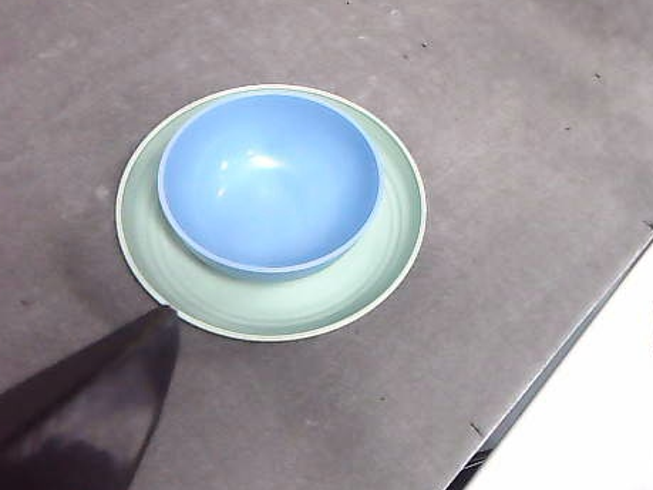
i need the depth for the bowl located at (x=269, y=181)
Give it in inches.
~18.4in
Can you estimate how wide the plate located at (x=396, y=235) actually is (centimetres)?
~20.1cm
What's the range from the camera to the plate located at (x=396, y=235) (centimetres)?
~44.8cm
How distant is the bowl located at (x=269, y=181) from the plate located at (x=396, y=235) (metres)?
~0.101m
